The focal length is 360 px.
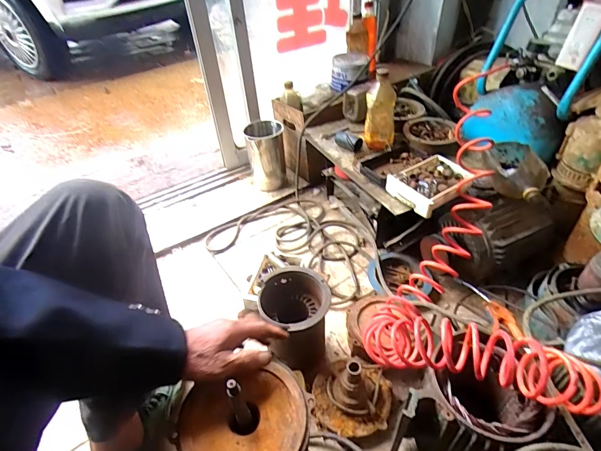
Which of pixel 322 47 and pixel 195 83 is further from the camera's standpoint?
pixel 195 83

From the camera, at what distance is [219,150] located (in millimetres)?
1393

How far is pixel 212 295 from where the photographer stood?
1.084m

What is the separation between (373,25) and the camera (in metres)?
1.260

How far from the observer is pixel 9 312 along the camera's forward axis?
35.5cm

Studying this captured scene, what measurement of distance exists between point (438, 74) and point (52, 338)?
138.4 cm

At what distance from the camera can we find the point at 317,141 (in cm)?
112.3

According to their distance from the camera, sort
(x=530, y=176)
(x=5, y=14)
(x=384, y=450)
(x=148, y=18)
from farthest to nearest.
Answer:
(x=5, y=14)
(x=148, y=18)
(x=530, y=176)
(x=384, y=450)

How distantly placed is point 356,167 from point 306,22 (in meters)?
0.525

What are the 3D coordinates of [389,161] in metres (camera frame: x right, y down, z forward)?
(0.237, -0.171, 0.964)

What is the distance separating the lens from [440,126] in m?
1.031

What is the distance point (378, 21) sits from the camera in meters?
1.289

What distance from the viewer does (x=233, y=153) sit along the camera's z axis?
4.381 feet

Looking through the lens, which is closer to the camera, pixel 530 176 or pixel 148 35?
pixel 530 176

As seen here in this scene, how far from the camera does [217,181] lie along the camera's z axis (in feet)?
4.351

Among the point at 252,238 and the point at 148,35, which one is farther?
the point at 148,35

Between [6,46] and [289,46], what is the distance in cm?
190.6

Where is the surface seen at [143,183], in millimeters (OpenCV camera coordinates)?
(-580, -154, 1335)

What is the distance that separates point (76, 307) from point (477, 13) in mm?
1653

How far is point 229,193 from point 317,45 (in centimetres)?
60.2

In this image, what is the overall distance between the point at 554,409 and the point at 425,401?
0.565 feet

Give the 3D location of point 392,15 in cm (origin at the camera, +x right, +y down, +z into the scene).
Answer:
(33.6, -76.8, 132.1)

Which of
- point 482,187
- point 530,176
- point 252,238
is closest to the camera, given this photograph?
point 530,176
